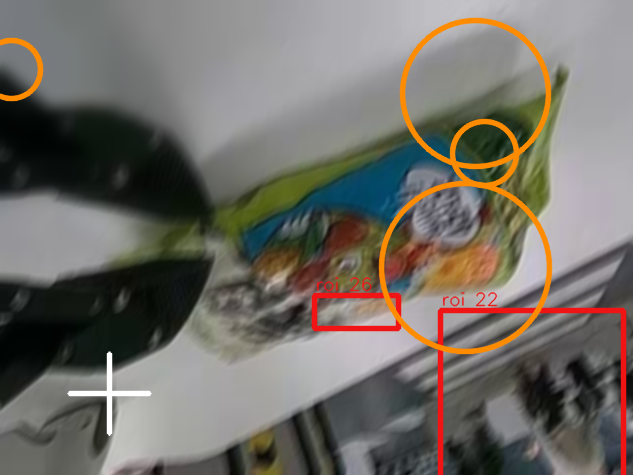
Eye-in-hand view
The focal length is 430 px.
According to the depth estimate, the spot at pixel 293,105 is 20 centimeters from the camera.
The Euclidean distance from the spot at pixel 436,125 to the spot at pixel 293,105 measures 9 centimeters.
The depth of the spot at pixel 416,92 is 22 centimeters.
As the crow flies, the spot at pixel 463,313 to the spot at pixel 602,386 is 963 centimeters.
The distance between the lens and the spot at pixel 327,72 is 19 centimeters.
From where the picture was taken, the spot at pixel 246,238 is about 24 centimeters away.
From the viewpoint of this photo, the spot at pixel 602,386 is 801 centimeters away.
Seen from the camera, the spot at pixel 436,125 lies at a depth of 24 centimeters.
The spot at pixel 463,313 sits 55 centimeters from the camera.
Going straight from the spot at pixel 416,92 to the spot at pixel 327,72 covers 5 centimeters.
